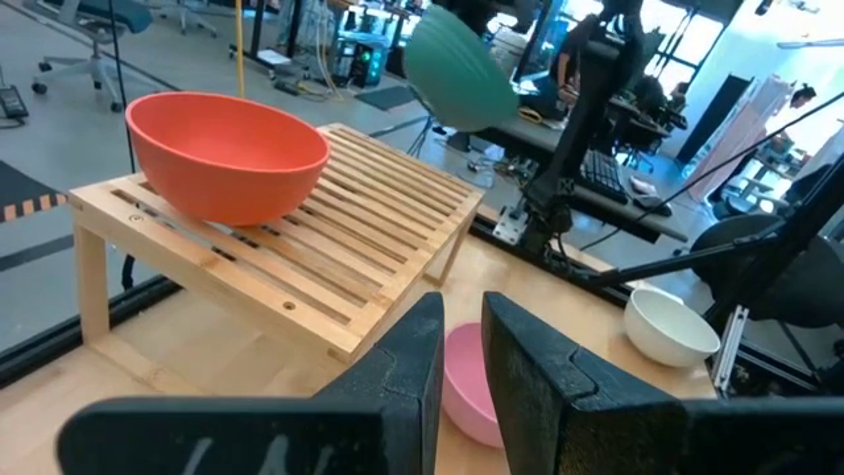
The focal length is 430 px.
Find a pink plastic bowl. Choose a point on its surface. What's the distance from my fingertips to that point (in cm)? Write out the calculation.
Where the fingertips would meet: pixel (465, 316), depth ≈ 11.0 cm
Pink plastic bowl: pixel (482, 421), depth ≈ 40.1 cm
Forward = object depth - fingertip depth = 40.1 - 11.0 = 29.1 cm
Right of the fingertips ≈ 4.3 cm
Down from the fingertips ≈ 15.0 cm
Straight-line distance = √(forward² + right² + down²) = √(29.1² + 4.3² + 15.0²) = 33.0 cm
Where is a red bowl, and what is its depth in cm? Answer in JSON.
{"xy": [235, 152], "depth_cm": 39.8}
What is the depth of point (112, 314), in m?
0.42
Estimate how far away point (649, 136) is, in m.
3.38
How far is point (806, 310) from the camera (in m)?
1.19
